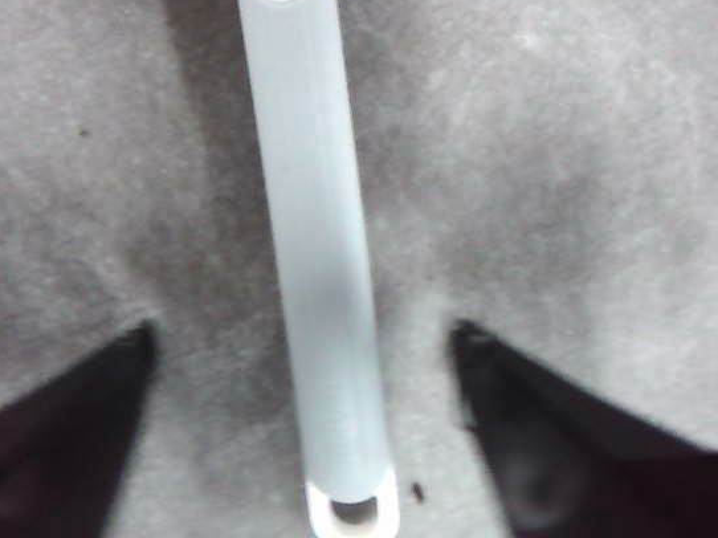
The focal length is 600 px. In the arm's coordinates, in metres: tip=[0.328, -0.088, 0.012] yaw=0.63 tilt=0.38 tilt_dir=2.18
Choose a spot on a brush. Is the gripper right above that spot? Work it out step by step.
Brush: at (314, 247)
Spot straight below the gripper: (303, 342)
Offset right in the image ≈ 0.002 m
Offset up in the image ≈ 0.022 m
Image right, in the arm's axes = (cos(yaw), sin(yaw)) = (cos(0.63), sin(0.63)) = (0.808, 0.589)
Image up, in the arm's axes = (-sin(yaw), cos(yaw)) = (-0.589, 0.808)
Move = offset right · image right + offset up · image up = 0.002 · (0.808, 0.589) + 0.022 · (-0.589, 0.808) = (-0.011, 0.019) m
Goal = tip + move = (0.328, -0.088) + (-0.011, 0.019) = (0.317, -0.069) m
Length of the move = √((-0.011)² + 0.019²) = 0.022 m
Lined up (within 0.02 m)? 0.022 ≥ 0.02, so no
